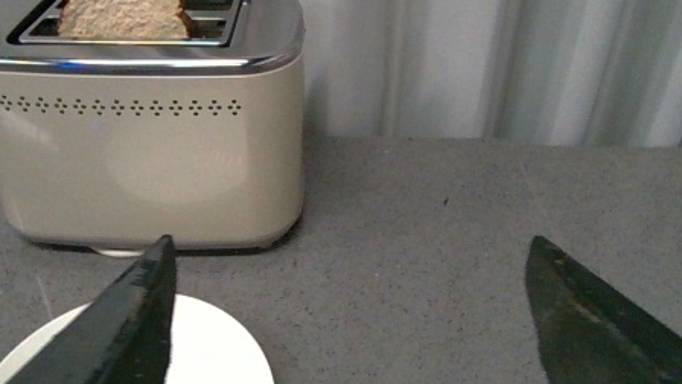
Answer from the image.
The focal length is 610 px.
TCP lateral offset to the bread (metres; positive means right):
-0.135
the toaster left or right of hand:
left
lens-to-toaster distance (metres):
0.434
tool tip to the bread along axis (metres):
0.348
